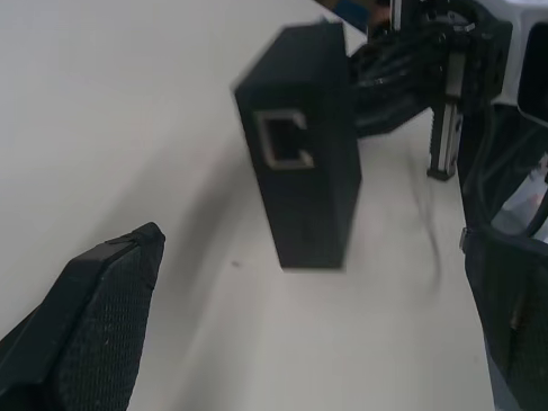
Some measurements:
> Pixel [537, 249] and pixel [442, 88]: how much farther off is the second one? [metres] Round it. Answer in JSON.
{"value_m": 0.11}
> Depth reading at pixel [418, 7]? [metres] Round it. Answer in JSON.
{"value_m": 0.21}
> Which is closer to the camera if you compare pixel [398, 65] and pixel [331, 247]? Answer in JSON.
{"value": "pixel [331, 247]"}
